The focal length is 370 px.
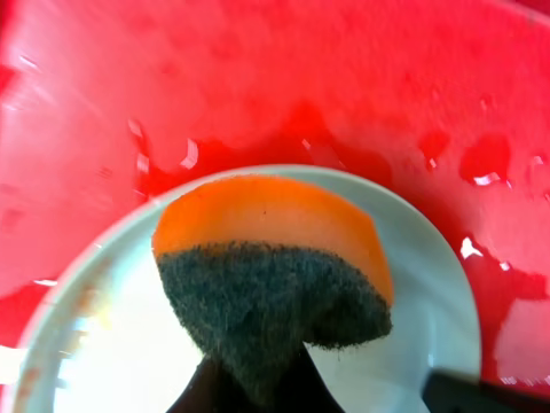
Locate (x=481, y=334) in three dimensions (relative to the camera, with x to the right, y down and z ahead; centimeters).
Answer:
(10.4, 6.5, 19.1)

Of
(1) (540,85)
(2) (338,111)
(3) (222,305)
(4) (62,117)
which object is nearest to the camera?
(3) (222,305)

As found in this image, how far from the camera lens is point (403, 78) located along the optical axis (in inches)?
6.37

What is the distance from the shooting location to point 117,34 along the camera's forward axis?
0.439ft

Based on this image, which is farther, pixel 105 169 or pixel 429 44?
pixel 429 44

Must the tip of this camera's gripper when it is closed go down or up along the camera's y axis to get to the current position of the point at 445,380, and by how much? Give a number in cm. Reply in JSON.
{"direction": "down", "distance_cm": 4.5}

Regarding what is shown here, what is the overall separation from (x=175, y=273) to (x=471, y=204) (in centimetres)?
15.3

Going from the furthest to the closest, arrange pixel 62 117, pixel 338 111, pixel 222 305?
pixel 338 111 > pixel 62 117 > pixel 222 305

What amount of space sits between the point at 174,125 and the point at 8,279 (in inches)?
3.38

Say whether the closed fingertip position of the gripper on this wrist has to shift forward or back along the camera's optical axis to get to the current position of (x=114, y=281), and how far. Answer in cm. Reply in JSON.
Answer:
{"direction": "forward", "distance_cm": 4.7}

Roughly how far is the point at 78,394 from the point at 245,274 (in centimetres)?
12.0

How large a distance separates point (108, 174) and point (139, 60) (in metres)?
0.045

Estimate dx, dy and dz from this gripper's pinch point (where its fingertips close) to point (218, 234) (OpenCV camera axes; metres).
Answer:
(-0.007, -0.028, -0.019)

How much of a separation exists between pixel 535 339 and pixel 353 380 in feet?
0.341

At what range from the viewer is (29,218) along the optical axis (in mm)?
135

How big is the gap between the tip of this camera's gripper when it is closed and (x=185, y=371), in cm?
7.3

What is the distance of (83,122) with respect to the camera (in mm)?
135

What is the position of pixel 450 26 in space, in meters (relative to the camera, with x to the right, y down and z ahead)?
(0.076, -0.078, 0.163)

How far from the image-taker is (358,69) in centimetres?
15.7

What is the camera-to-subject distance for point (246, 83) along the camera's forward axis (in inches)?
5.78

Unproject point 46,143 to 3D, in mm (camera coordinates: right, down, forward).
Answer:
(-84, -23, 133)

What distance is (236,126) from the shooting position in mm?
148

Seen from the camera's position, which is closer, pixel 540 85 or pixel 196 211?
pixel 196 211

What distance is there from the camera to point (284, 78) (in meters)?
0.150

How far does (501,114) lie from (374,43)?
0.232ft

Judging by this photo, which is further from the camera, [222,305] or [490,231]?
[490,231]

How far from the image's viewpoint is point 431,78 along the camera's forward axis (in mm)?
165
